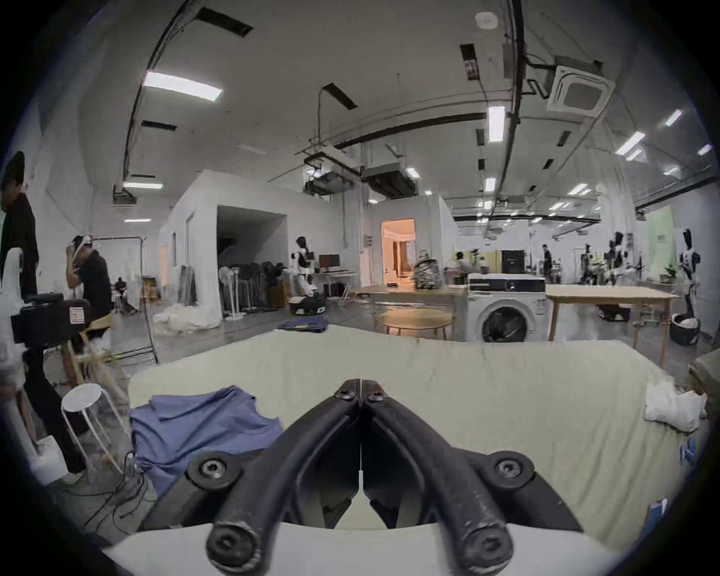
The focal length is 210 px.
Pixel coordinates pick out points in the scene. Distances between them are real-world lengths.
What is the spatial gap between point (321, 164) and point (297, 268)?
3408 mm

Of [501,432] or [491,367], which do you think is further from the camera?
[491,367]

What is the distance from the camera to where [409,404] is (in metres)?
0.526

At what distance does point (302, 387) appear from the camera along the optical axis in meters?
0.621

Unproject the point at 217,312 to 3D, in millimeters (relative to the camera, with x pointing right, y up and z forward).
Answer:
(-2822, -488, 3605)

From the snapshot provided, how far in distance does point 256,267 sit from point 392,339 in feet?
15.158

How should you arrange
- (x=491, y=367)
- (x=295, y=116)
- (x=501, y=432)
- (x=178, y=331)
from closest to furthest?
1. (x=501, y=432)
2. (x=491, y=367)
3. (x=178, y=331)
4. (x=295, y=116)

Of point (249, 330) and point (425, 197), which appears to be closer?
point (249, 330)

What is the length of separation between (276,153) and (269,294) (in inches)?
206.88

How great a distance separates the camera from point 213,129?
406.7 centimetres

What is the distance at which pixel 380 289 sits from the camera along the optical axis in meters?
1.927

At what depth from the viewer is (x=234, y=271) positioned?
3985 mm

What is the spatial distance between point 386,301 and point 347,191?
5.723m

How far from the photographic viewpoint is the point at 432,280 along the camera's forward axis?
171.0 cm

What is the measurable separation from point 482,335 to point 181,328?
4200 millimetres

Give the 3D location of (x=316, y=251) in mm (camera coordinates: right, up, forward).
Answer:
(-1245, 1063, 6013)

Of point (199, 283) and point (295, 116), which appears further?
point (295, 116)

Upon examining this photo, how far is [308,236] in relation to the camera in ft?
18.949

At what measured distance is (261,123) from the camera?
450.9 centimetres

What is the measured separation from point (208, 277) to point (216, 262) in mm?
344

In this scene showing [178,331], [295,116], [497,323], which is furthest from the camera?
[295,116]

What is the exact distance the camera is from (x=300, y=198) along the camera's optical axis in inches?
217.50

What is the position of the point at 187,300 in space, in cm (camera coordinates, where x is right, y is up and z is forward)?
(-349.2, -24.9, 340.9)
